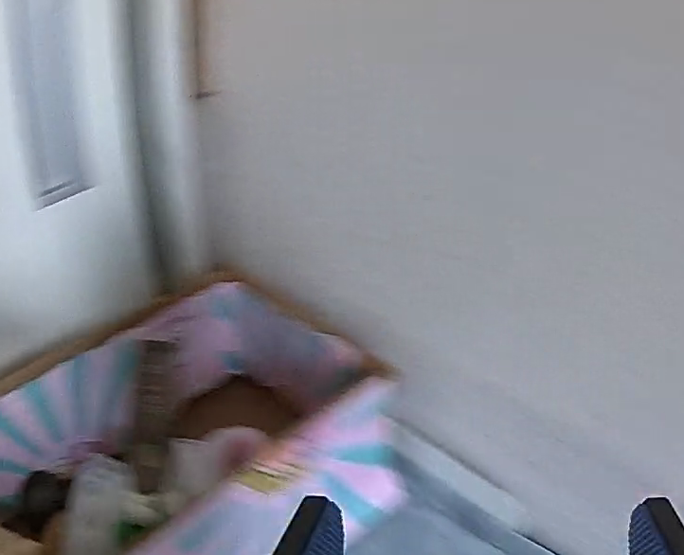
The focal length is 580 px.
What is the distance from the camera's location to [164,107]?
1.347 feet

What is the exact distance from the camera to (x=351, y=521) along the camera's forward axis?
0.316m

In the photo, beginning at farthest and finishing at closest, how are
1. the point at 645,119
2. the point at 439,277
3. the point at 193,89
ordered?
1. the point at 193,89
2. the point at 439,277
3. the point at 645,119

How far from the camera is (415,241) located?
0.303 m

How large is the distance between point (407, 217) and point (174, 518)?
186mm

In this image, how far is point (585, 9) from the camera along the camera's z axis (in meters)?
0.197

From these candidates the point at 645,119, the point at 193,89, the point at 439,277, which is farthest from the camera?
the point at 193,89

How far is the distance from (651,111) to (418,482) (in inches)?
10.00

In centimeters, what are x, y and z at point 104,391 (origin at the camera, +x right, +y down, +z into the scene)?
(-16.6, 7.1, 37.4)

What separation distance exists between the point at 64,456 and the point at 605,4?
40.3cm

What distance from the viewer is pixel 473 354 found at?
0.298 metres

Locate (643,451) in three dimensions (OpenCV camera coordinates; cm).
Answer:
(13.8, 8.0, 23.7)

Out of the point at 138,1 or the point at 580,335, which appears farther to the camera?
the point at 138,1

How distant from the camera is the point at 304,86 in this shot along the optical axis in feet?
1.069

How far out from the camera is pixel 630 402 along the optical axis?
236 mm

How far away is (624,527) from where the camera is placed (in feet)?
0.836

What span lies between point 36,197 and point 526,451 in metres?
0.374

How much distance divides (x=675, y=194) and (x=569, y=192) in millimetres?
46

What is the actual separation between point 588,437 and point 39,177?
1.304ft

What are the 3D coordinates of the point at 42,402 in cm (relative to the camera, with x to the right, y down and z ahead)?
(-20.2, 7.2, 34.4)

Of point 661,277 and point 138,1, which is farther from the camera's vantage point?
point 138,1

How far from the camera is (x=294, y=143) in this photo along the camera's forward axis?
0.347 m

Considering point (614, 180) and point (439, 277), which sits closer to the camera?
point (614, 180)
